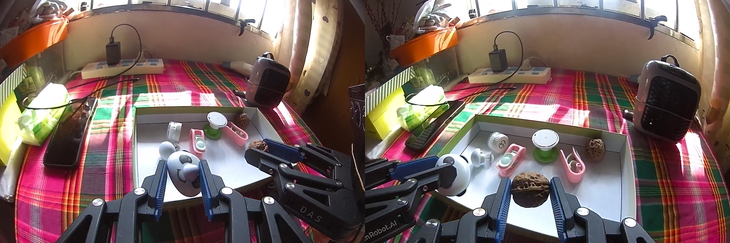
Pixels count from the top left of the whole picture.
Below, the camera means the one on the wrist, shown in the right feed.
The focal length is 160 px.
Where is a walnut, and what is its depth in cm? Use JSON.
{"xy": [529, 191], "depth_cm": 10.8}
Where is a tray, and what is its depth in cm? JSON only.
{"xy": [624, 175], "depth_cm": 16.9}
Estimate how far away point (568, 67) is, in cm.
47.2
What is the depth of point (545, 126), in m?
0.225
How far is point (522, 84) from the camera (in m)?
0.407
